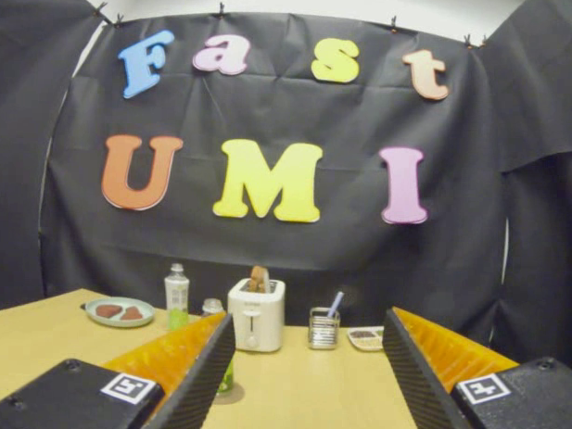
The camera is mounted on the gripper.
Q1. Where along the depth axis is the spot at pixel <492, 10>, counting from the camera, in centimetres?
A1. 100 centimetres

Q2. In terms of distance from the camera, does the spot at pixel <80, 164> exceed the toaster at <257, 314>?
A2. yep

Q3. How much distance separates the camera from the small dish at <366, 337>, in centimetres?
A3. 71 centimetres

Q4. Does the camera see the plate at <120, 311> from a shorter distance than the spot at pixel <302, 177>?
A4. yep

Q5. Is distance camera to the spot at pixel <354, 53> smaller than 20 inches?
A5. nope

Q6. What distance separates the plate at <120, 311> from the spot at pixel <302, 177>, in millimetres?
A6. 763 millimetres

